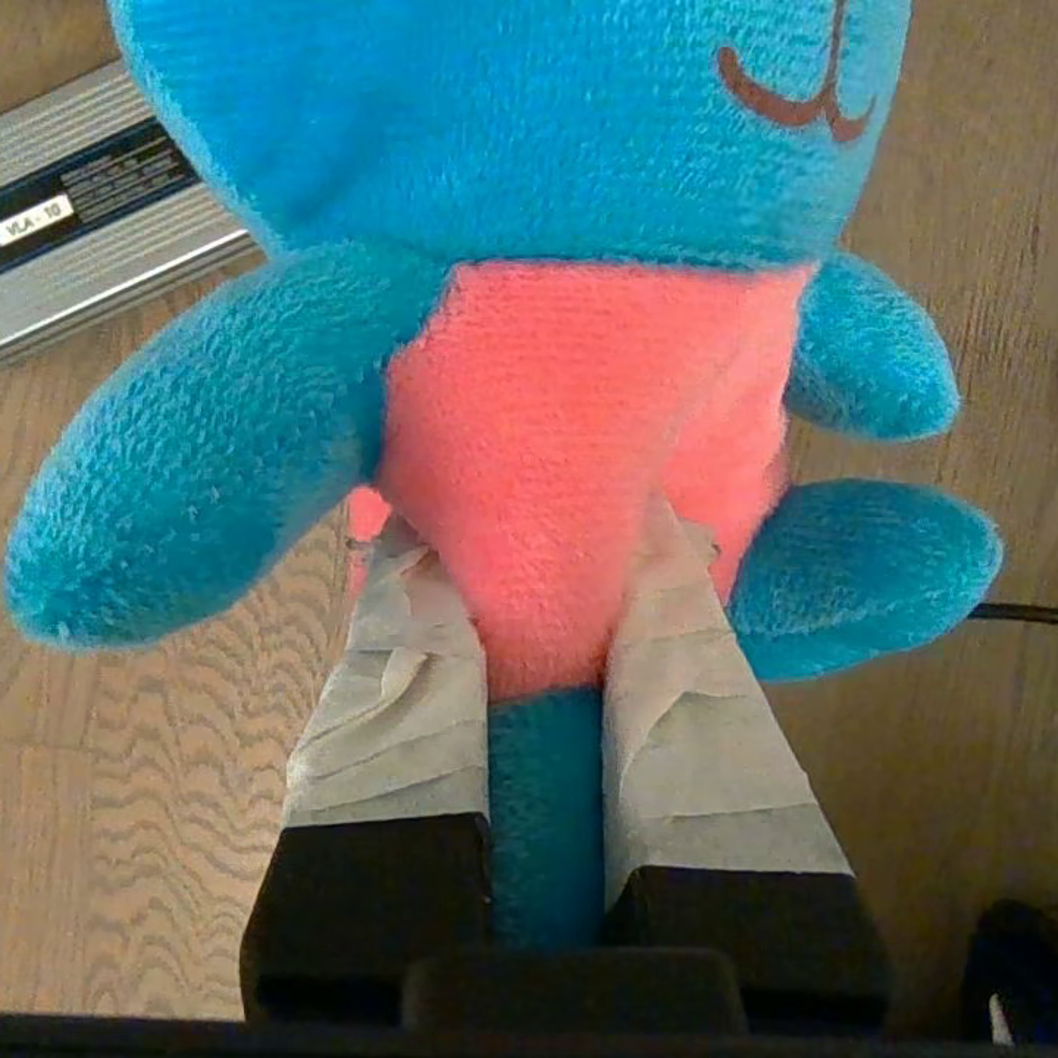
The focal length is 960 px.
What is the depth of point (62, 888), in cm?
57.8
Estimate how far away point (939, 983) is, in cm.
57.4
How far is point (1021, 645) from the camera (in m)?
0.54
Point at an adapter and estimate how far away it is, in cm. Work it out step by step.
Location: (50, 215)
Edges: (6, 113), (104, 317)
Apparent span = √((104 − 6)² + (317 − 113)²) = 226 px
True span ≈ 10.5 cm
Depth = focal length × true span / apparent span = 960 × 10.5 / 226 = 44.6 cm
